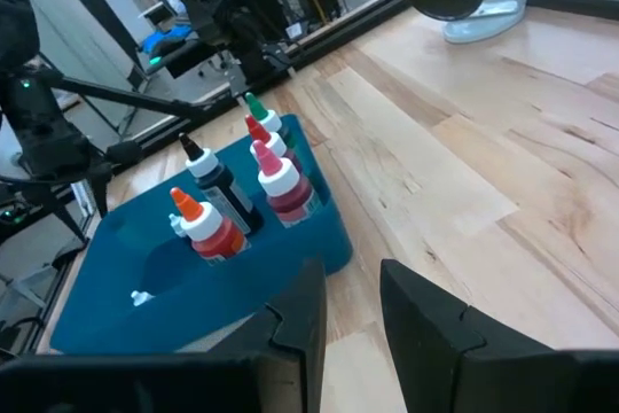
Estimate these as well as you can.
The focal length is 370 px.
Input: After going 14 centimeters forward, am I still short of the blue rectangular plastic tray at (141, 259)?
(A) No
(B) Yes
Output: (B)
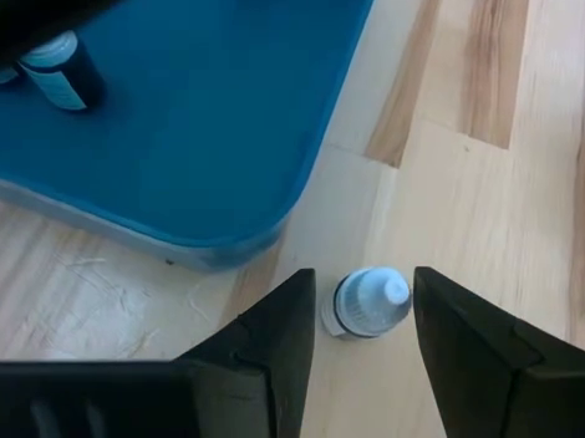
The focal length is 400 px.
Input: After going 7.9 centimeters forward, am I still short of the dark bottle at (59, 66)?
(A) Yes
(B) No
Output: (B)
